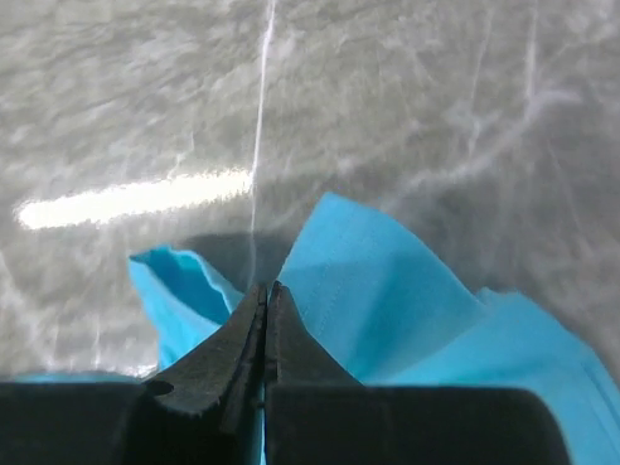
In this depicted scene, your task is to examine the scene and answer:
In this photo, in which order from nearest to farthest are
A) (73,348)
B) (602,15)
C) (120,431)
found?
1. (120,431)
2. (602,15)
3. (73,348)

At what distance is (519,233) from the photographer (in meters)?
0.227

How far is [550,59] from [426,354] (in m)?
0.140

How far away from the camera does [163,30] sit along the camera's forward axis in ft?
0.747

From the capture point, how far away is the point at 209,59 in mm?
228

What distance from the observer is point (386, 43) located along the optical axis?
0.221 meters

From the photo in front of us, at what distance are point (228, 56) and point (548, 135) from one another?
14.7 cm

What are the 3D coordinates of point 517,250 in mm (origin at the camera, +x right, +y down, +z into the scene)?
(94, 8, 228)

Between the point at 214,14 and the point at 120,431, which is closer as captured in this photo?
the point at 120,431

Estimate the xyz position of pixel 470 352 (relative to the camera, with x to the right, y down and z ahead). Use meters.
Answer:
(0.074, 0.055, 0.230)

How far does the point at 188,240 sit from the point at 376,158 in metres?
0.098

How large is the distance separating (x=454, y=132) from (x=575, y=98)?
52 mm

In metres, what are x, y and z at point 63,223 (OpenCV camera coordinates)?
(-0.124, -0.004, 0.244)

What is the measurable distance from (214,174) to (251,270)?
1.93 inches

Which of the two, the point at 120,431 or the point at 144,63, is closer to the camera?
the point at 120,431

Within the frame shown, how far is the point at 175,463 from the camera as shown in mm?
45

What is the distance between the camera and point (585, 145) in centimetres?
22.0

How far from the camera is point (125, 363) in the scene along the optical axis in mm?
251

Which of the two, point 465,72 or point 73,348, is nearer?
point 465,72

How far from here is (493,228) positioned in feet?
0.747

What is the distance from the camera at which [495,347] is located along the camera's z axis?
0.230 metres

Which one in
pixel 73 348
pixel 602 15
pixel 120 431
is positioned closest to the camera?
pixel 120 431

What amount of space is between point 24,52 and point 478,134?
0.218 metres
